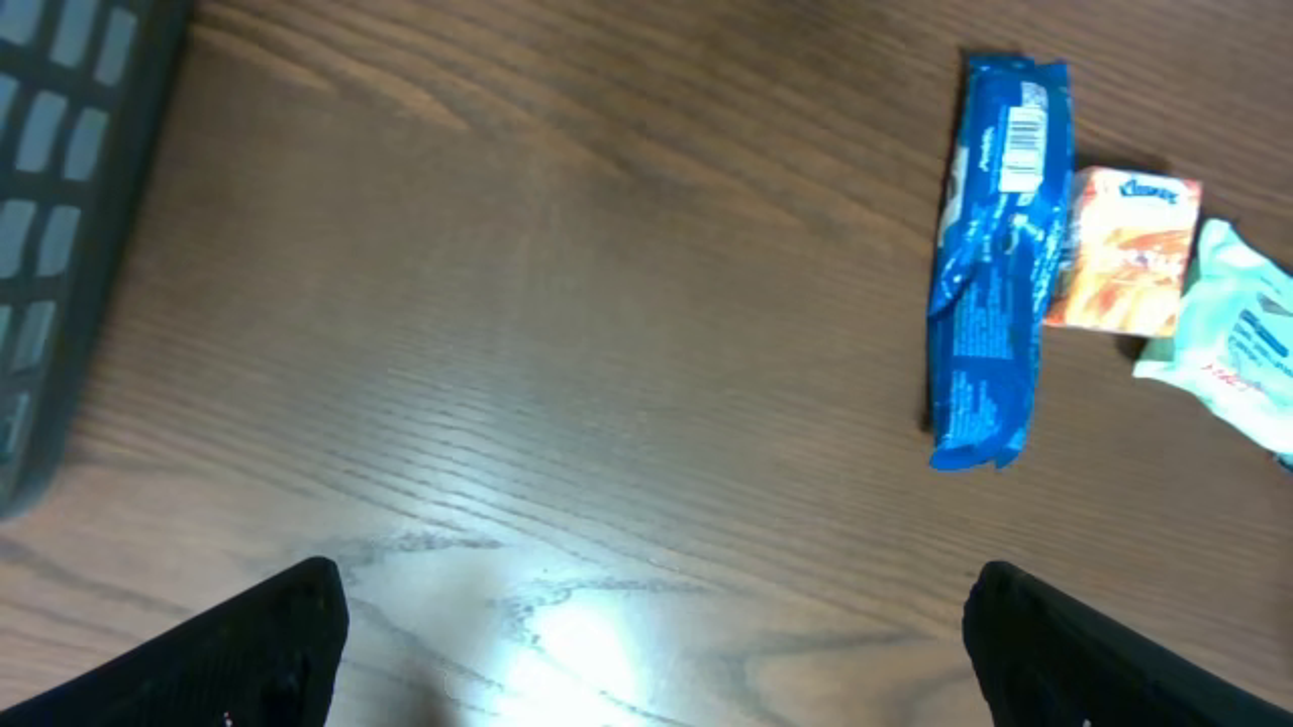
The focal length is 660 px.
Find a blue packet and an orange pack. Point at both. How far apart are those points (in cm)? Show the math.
Blue packet: at (988, 273), depth: about 30.1 cm
Orange pack: at (1122, 251), depth: about 29.8 cm
Gap across the image: about 6.1 cm
Depth gap = 30.1 - 29.8 = 0.3 cm
Straight-line distance = sqrt(gap across the image^2 + depth gap^2) = sqrt(6.1^2 + 0.3^2) = 6.1 cm
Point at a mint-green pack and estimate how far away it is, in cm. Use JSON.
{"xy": [1243, 344], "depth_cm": 30.6}
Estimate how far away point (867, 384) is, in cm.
32.5
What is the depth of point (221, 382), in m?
0.295
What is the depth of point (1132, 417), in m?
0.340
